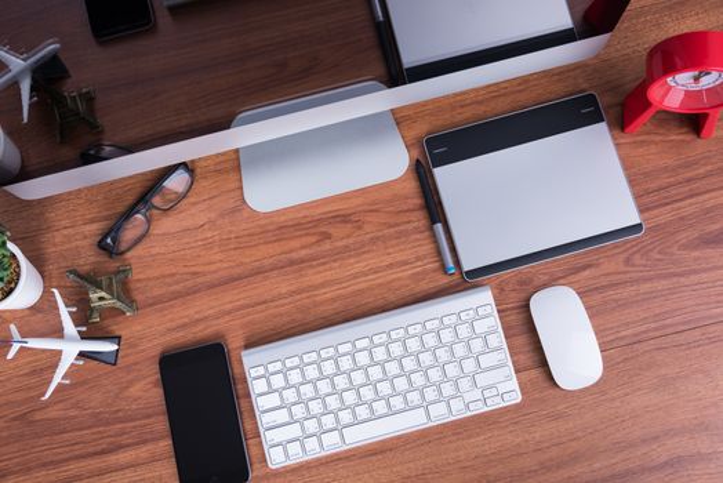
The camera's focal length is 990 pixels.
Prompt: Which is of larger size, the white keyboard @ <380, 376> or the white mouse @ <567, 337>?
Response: The white keyboard

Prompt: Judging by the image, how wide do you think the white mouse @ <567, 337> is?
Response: 5.6 cm

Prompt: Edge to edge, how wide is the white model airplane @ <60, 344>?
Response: 11.5 cm

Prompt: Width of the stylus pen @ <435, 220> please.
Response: 1.1 cm

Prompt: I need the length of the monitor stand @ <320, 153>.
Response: 18.4 cm

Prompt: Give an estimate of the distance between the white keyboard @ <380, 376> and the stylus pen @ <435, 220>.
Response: 18.4 cm

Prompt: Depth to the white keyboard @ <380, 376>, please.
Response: 107.9 cm

